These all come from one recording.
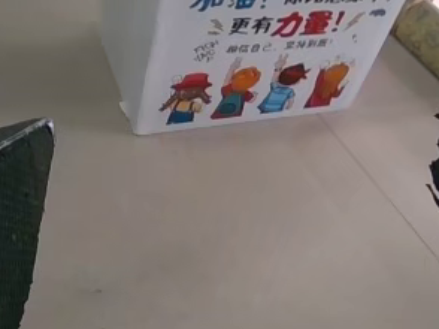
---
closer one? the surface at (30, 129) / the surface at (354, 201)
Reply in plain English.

From the camera's viewpoint, the closer of the surface at (30, 129) and the surface at (354, 201) is the surface at (30, 129).

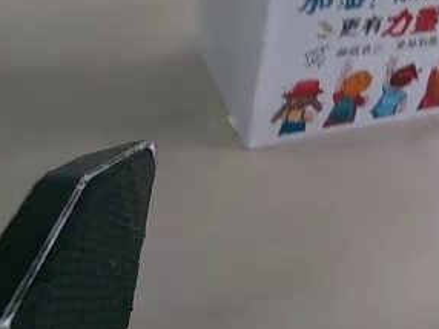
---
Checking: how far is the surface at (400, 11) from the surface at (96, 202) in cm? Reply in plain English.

From the surface at (400, 11) to the surface at (96, 202) it is 26.3 centimeters.

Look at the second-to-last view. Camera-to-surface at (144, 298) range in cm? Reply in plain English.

Seen from the camera, the surface at (144, 298) lies at a depth of 30.1 centimeters.

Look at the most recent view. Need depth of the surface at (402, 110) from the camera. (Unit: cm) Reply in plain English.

Looking through the camera, the surface at (402, 110) is about 35.5 centimeters away.

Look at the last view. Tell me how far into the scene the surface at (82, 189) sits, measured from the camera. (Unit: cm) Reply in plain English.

As far as I can tell, the surface at (82, 189) is 7.7 centimeters from the camera.

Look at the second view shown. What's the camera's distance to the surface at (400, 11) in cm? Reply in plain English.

The surface at (400, 11) appears at a camera distance of 30.4 centimeters.

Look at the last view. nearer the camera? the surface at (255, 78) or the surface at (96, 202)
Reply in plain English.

Looking at the surface at (255, 78) and the surface at (96, 202), the camera sits closer to the surface at (96, 202).

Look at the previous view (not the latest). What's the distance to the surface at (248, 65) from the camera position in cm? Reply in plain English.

Measured from the camera, the surface at (248, 65) is 33.3 centimeters away.

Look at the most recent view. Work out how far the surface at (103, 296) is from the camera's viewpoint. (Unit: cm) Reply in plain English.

From where the picture was taken, the surface at (103, 296) is about 8.3 centimeters away.

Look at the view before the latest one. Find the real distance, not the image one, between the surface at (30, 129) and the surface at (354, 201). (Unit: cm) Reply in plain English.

The vector from the surface at (30, 129) to the surface at (354, 201) has a length of 31.0 centimeters.

